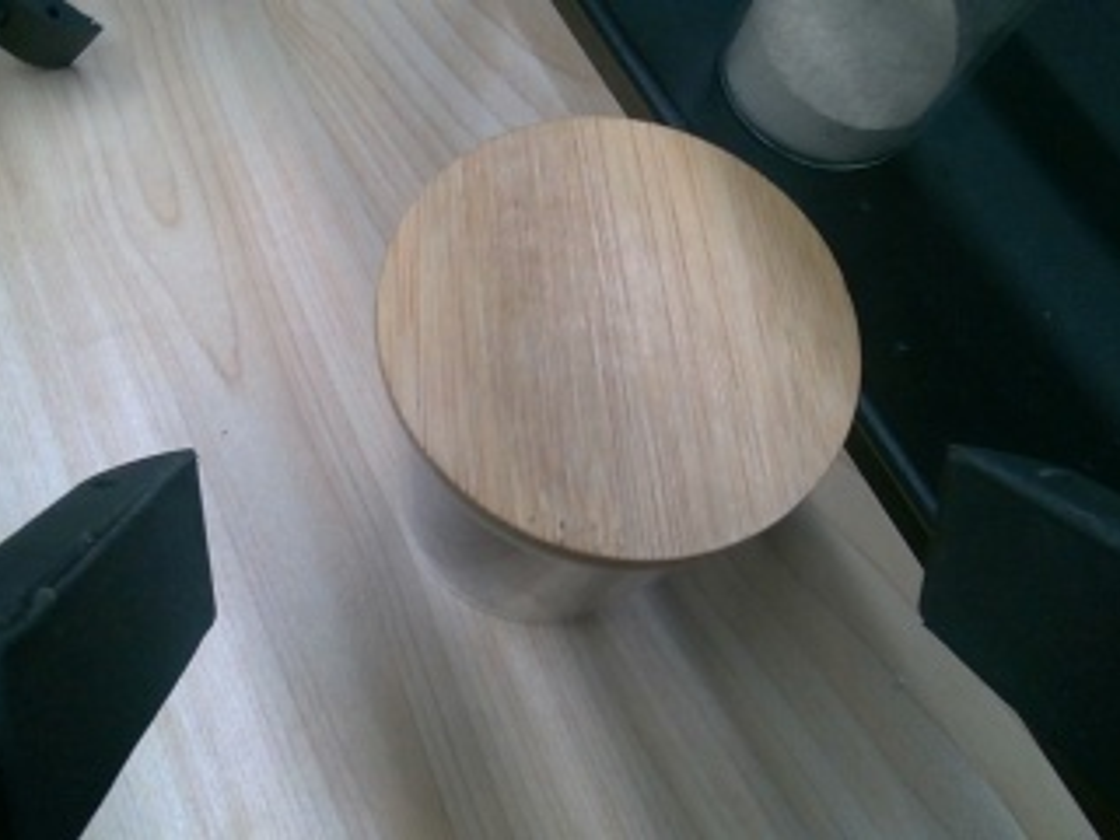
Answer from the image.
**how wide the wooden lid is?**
roughly 6.6 centimetres

